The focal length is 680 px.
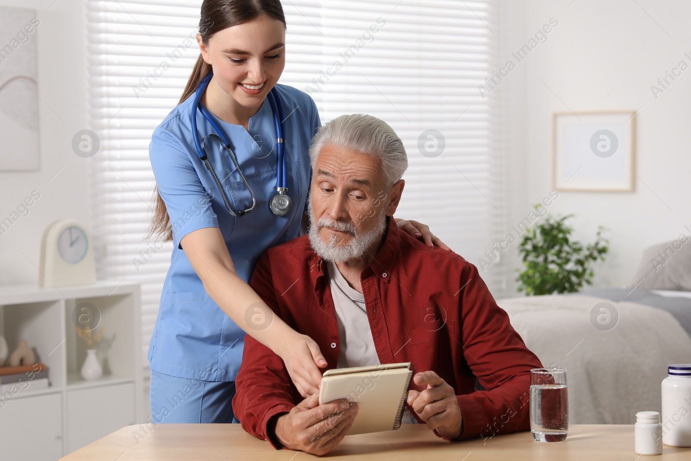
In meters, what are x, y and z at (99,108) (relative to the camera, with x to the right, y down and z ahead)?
(-1.37, -0.68, 3.79)

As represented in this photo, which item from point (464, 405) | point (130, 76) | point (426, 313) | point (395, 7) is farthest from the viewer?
point (395, 7)

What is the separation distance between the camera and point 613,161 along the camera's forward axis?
4996 mm

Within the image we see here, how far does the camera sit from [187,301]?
1850 millimetres

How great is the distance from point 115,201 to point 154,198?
1.86 meters

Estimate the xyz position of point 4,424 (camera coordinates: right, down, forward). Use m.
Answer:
(-1.56, 0.88, 3.10)

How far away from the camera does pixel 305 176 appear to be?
77.2 inches

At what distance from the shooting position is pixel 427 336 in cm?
169

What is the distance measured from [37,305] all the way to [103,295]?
308 mm

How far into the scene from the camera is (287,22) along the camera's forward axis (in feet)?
14.6

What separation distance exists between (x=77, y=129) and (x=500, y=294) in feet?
11.3

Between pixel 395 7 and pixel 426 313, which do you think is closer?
pixel 426 313

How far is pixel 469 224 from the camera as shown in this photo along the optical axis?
534 cm

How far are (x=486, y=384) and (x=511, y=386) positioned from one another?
0.35ft

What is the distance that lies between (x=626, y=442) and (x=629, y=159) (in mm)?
3940

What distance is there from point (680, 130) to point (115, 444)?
438 cm

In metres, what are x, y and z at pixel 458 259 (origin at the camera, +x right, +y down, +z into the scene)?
(0.30, 0.08, 1.79)

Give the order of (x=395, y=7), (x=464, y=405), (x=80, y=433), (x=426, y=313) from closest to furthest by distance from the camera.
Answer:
(x=464, y=405) < (x=426, y=313) < (x=80, y=433) < (x=395, y=7)

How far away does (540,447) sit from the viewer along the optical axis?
135 centimetres

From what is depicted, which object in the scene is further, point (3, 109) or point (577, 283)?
point (577, 283)

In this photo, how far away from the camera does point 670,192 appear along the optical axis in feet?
15.4

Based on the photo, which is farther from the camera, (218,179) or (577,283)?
(577,283)

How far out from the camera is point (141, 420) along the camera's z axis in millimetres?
3467
